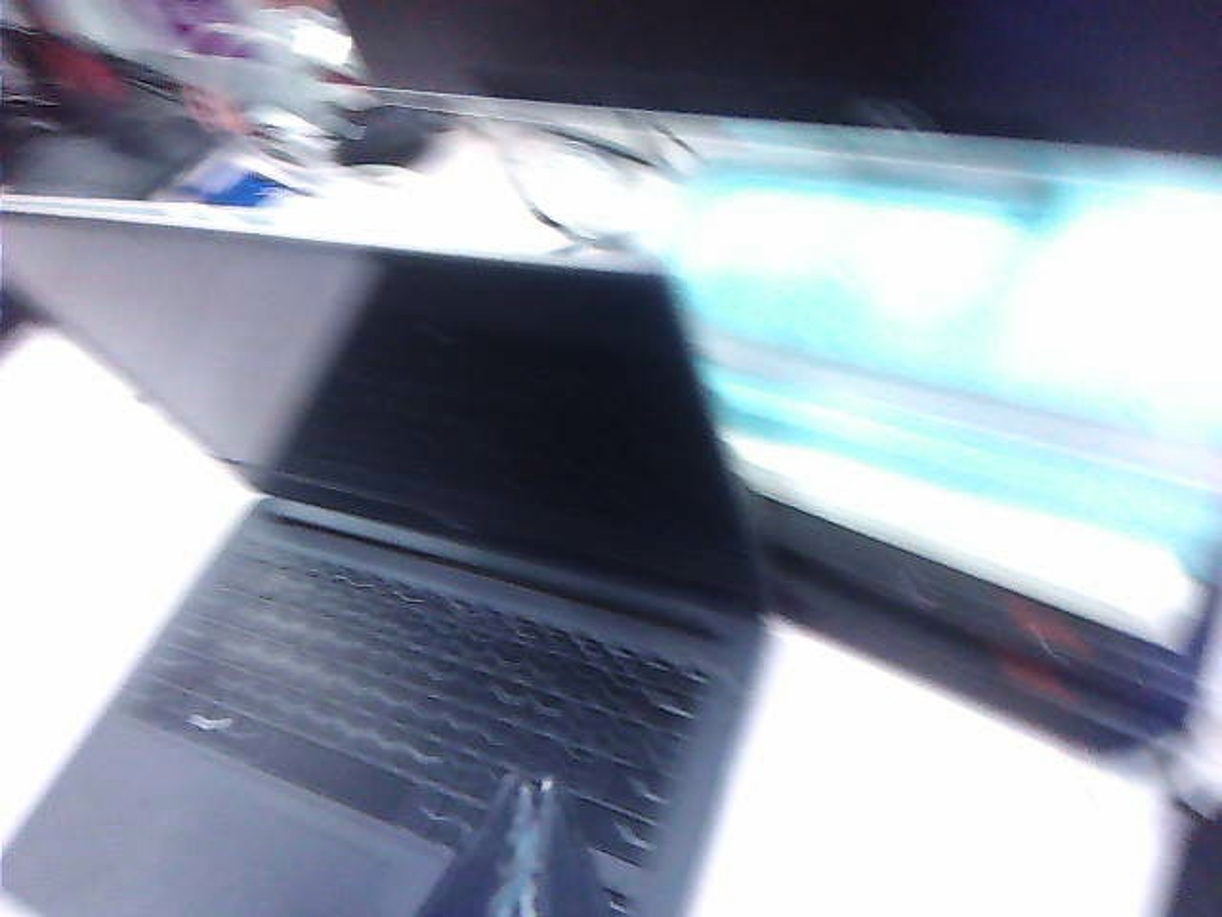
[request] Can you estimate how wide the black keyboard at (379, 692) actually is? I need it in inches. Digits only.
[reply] 4.2
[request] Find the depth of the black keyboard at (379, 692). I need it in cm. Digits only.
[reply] 41.5
